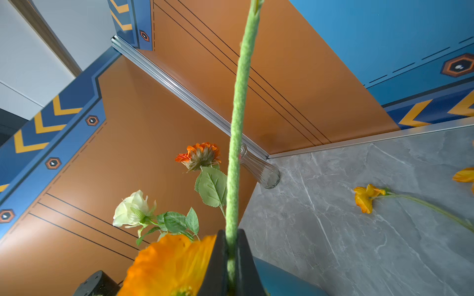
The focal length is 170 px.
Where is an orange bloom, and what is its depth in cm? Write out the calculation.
Location: (203, 154)
Opposite edges: (178, 162), (219, 150)
Size in pixels = √((219 - 178)² + (162 - 150)²) = 43 px
True size ≈ 9.2 cm
Distance from the camera = focal length · true size / size in pixels = 170 · 9.2 / 43 = 36.4 cm
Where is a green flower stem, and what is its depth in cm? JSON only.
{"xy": [247, 45], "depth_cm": 7.7}
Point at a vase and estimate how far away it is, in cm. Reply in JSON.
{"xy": [265, 172], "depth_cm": 73.3}
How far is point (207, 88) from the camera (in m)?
0.761
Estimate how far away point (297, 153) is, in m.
0.755
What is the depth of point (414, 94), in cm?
37.4
